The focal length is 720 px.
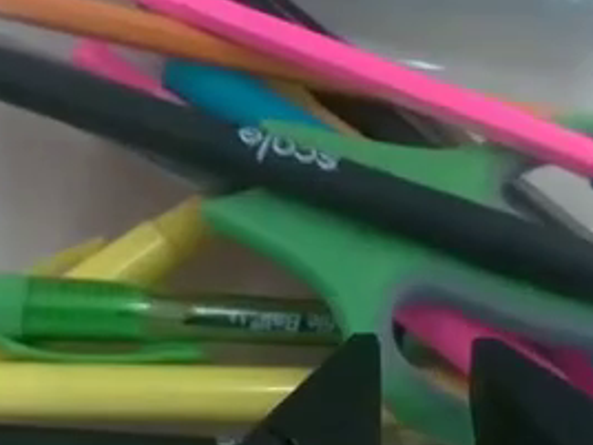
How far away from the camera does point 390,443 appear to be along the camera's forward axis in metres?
0.12

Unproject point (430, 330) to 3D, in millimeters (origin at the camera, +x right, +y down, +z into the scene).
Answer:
(22, 18, 117)

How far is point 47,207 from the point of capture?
0.17 meters

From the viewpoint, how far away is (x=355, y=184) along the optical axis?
11.9 cm

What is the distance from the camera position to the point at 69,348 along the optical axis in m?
0.13

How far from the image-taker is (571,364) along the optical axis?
0.12 metres

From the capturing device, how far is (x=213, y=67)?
0.14m

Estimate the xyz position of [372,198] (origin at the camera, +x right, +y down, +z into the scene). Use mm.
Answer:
(13, -4, 119)

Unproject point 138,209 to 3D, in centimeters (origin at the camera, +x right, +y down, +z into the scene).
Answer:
(-3.6, -0.3, 17.1)

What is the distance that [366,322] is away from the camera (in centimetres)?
11.4

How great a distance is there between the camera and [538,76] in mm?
213

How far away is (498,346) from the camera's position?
0.10 metres

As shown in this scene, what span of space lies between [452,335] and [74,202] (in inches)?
3.78

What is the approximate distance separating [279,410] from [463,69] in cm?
15.9
